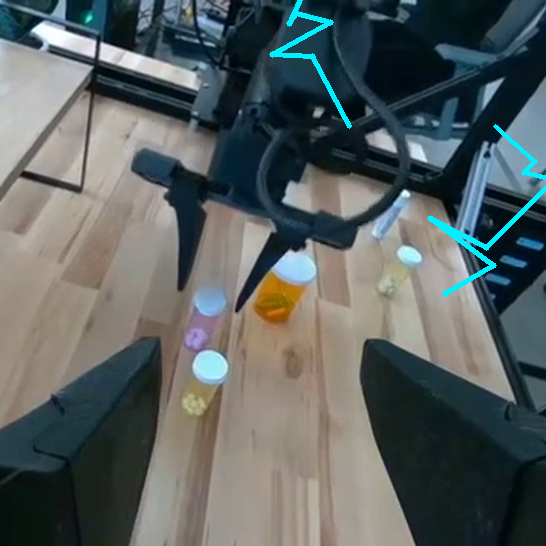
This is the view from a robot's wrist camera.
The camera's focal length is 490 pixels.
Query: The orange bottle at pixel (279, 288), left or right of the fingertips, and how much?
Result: 4.1 centimetres to the right
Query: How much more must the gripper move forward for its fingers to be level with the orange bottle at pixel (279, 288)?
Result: 35.0 centimetres
